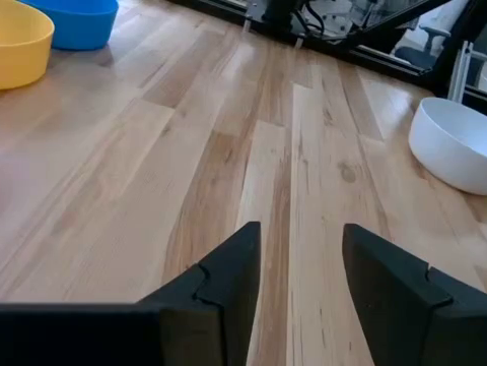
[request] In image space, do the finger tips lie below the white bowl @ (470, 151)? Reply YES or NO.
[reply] YES
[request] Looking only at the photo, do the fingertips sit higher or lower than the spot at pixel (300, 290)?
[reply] higher
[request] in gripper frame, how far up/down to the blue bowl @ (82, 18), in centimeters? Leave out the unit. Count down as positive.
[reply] -11
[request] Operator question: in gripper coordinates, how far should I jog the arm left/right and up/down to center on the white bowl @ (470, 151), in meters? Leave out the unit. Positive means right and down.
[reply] +0.21, +0.03
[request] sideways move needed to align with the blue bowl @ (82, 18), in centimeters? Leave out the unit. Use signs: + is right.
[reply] -22
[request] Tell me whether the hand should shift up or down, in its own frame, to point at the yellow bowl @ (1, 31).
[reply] up
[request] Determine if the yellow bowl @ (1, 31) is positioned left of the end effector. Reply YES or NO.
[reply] YES
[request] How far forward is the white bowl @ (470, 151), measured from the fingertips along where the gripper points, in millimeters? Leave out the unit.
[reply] 262
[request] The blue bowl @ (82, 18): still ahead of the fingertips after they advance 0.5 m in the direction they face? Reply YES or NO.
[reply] NO
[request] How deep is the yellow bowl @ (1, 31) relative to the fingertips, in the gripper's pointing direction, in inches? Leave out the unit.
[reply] 10
